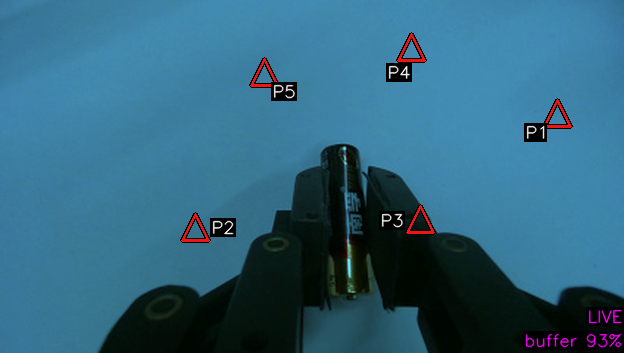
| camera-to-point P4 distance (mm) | 151 |
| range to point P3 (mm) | 72 |
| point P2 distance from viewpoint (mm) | 108 |
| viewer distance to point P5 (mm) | 136 |
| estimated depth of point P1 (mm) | 145 |
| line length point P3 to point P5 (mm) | 95 |
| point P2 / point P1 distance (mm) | 163 |
